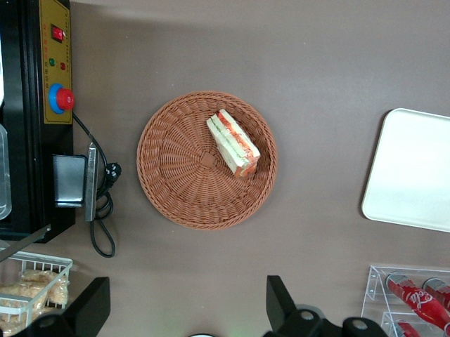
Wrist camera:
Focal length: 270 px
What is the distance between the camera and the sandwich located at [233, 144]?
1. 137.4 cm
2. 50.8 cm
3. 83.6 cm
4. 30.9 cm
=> 2
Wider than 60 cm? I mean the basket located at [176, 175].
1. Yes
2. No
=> 2
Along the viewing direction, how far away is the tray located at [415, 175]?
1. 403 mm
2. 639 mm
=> 2
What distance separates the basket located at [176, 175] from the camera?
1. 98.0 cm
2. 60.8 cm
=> 2
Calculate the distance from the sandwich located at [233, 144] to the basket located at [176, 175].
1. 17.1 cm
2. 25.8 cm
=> 1
